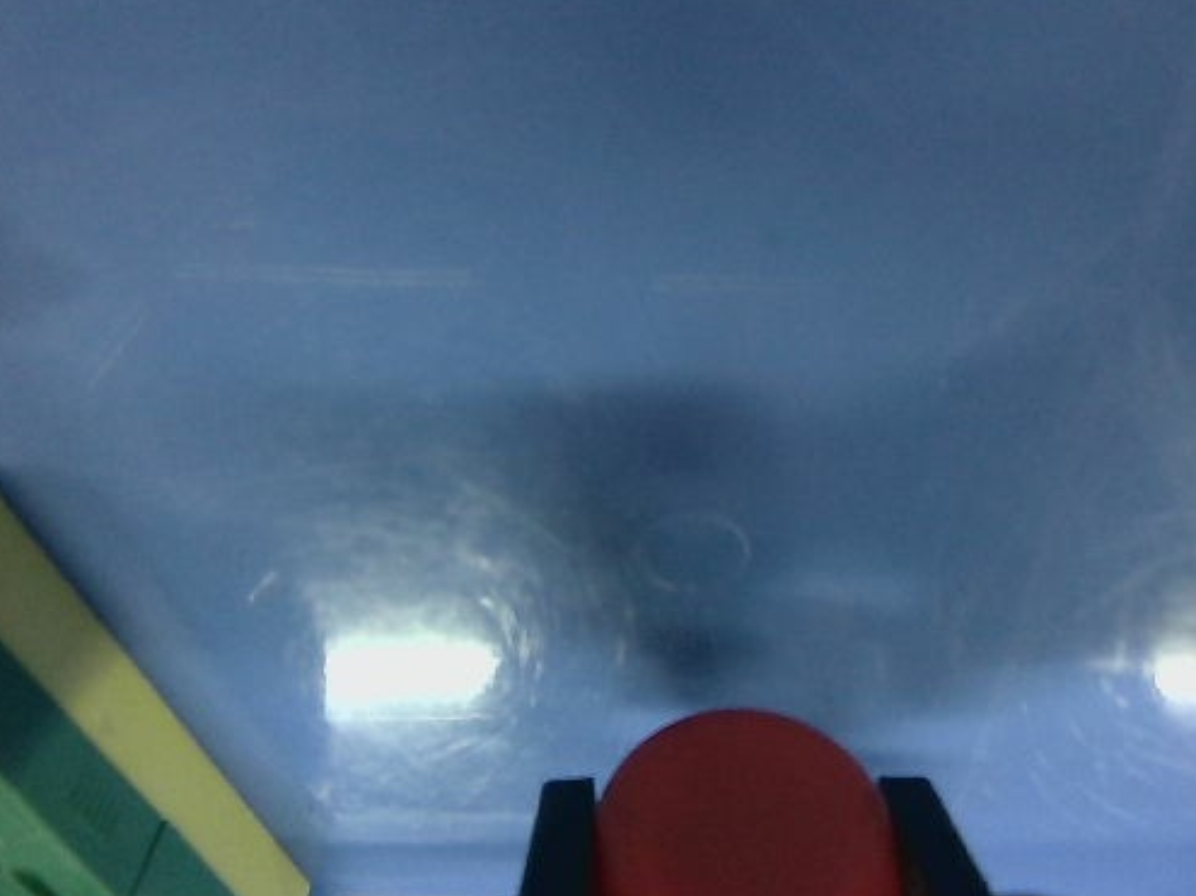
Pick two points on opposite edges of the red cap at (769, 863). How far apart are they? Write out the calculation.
Real size ≈ 3.5 cm
Edge pixels: (598, 863), (895, 863)
Size in pixels = 895 - 598 = 297 px
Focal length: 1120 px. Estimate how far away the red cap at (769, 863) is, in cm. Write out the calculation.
Distance from the camera = focal length × real size / size in pixels = 1120 × 3.5 / 297 = 13.2 cm
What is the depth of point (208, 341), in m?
0.137
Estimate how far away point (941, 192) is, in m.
0.120
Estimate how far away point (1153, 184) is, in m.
0.118
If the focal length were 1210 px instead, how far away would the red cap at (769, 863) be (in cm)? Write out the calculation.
Distance from the camera = focal length × real size / size in pixels = 1210 × 3.5 / 297 = 14.3 cm
